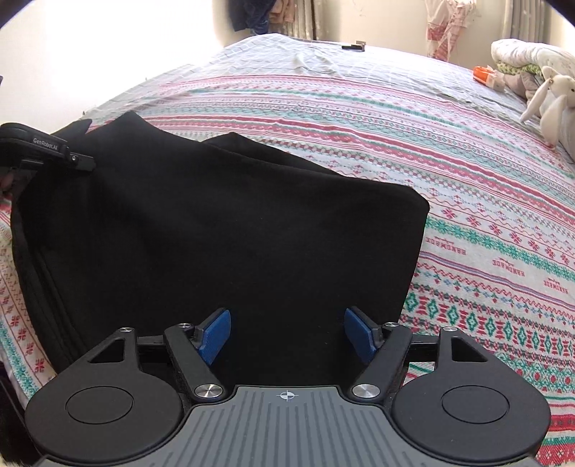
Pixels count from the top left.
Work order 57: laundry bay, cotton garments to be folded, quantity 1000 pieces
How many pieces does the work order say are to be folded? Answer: The work order says 1000 pieces are to be folded.
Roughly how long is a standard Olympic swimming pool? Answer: 50 metres
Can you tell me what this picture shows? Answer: A gripper with blue-tipped fingers is in front of a large piece of black cloth spread on a bed with a colourful striped, patterned cover, while another gripper at the left holds part of the cloth.
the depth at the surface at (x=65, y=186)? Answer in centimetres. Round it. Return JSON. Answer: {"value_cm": 22}
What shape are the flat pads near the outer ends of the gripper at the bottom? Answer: Round discs
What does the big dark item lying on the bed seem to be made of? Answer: Black fabric
